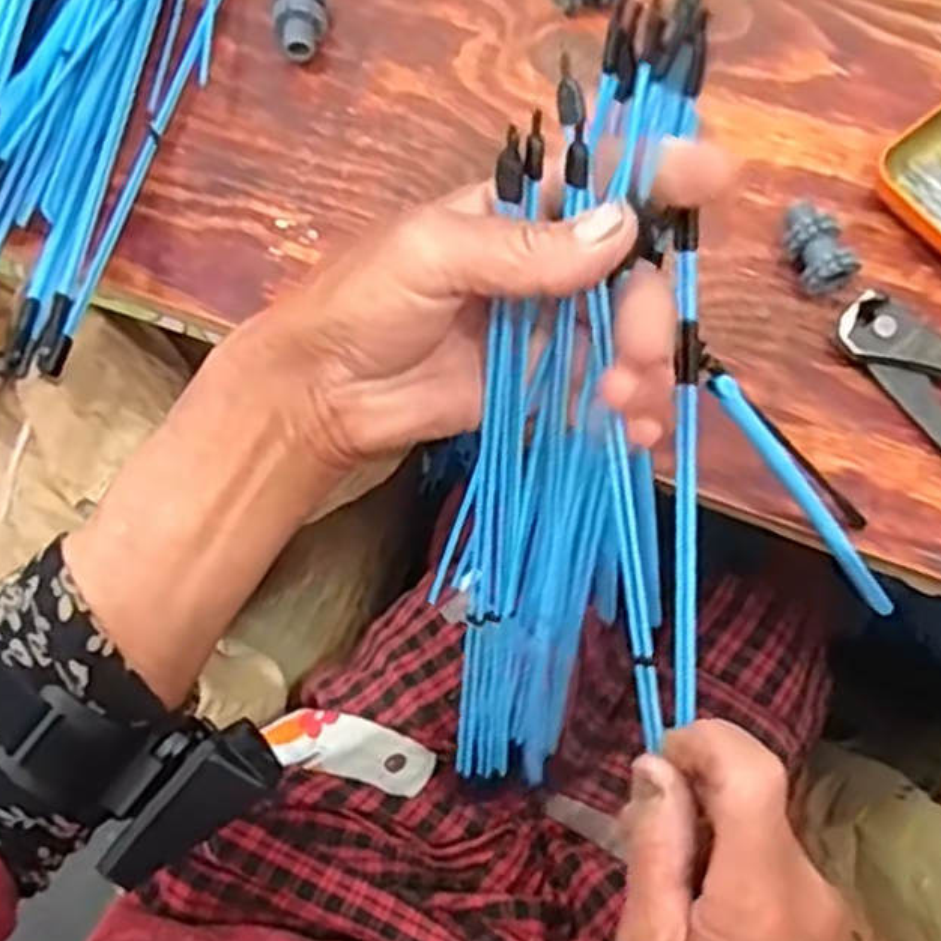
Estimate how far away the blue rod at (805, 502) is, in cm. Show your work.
Edge pixels: (709, 367), (890, 615)
Physical span ≈ 11.6 cm
Span in the image = √((890 − 709)² + (615 − 367)²) = 307 px
Focal length ≈ 1020 px
Depth = focal length × physical span ÷ span in the image = 1020 × 11.6 ÷ 307 = 38.5 cm
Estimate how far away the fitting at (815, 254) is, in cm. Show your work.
Edge pixels: (791, 205), (838, 291)
Physical span ≈ 4.1 cm
Span in the image = √((838 − 791)² + (291 − 205)²) = 98 px
Depth = focal length × physical span ÷ span in the image = 1020 × 4.1 ÷ 98 = 42.7 cm
